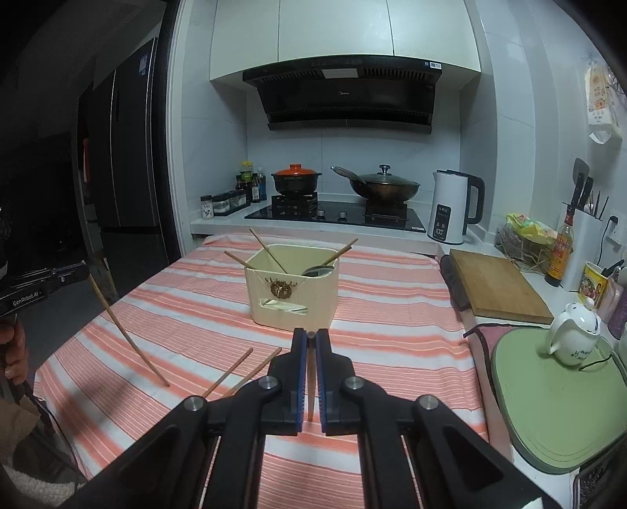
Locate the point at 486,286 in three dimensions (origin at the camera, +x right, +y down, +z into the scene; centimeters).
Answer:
(38.6, 3.5, 42.4)

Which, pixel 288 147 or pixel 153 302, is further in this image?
pixel 288 147

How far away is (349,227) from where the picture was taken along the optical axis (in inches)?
33.96

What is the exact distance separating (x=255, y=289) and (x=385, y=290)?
1.048 ft

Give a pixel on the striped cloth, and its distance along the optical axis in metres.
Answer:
(392, 345), 0.402 metres

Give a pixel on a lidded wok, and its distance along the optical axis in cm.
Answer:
[386, 188], 87.8 cm

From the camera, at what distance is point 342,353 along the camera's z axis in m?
0.40

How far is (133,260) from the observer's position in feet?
3.89

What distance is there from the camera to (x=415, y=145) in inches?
42.49

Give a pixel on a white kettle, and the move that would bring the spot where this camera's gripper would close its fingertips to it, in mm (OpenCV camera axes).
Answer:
(454,207), offset (470, -242, 532)

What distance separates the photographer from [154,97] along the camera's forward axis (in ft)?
2.26

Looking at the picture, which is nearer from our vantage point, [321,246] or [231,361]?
[231,361]

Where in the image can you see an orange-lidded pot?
(296, 180)

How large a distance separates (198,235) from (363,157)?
946 mm

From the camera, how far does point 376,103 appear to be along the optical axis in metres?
0.92

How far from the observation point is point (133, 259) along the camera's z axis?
117.5cm

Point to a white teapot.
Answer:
(574, 338)

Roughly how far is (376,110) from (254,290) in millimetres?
1066

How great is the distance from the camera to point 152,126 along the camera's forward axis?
0.75 meters

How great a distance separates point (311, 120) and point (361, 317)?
1.17 meters

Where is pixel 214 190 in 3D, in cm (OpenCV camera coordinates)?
(-48.8, -41.2, 112.2)

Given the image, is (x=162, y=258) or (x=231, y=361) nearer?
(x=231, y=361)
